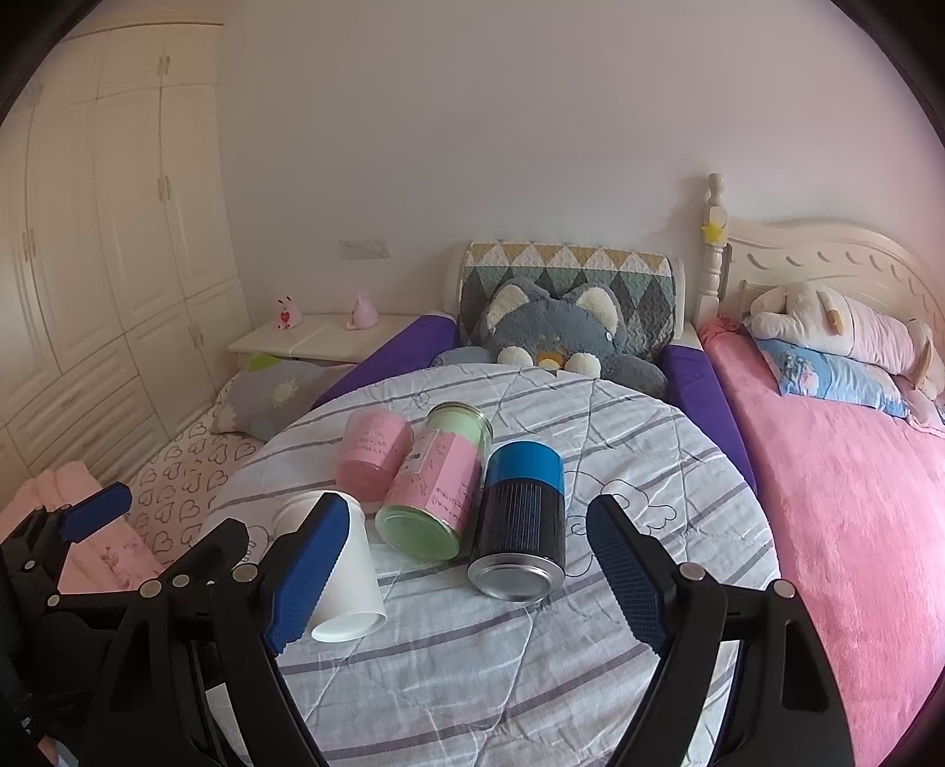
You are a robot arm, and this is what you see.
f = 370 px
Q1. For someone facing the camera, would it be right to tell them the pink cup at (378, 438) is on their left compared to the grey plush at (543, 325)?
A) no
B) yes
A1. A

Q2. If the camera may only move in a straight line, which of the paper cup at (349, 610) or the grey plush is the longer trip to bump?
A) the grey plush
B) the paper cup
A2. A

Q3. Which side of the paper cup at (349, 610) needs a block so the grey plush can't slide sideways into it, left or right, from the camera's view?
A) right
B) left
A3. A

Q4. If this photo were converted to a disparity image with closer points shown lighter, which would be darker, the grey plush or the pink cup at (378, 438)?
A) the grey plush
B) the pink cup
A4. A

